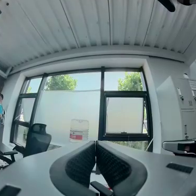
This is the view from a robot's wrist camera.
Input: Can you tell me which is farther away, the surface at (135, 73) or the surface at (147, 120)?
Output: The farther one is the surface at (135, 73).
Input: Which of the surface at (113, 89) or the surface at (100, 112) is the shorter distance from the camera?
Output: The surface at (100, 112) is nearer the lens.
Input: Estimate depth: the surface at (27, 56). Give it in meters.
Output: Looks like 1.92 m.
